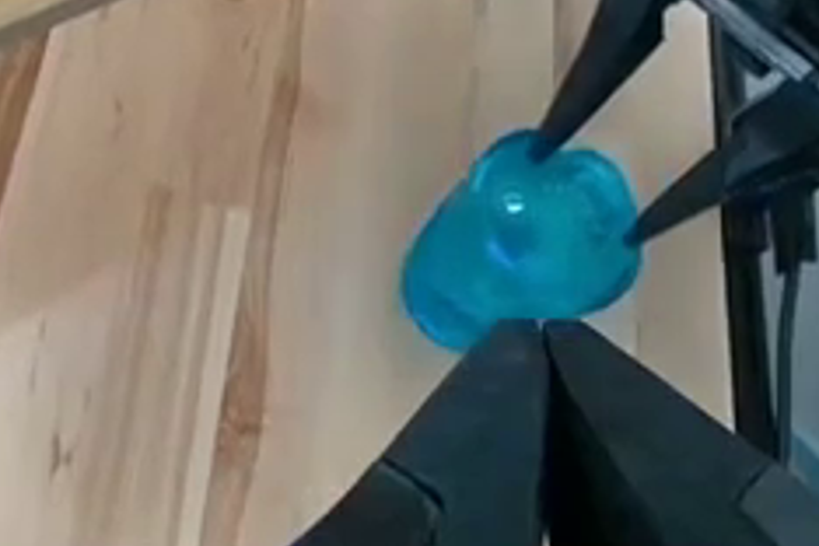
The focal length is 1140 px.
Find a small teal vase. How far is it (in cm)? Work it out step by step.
Location: (523, 253)
Edge pixels: (404, 266), (630, 202)
Span in the image = sqrt((630 - 404)**2 + (266 - 202)**2) = 235 px
Real span ~ 8.8 cm
Distance from the camera = focal length * real span / span in the image = 1140 * 8.8 / 235 = 42.7 cm
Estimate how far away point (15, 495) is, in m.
0.35
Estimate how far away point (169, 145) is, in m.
0.43
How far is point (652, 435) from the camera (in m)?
0.08
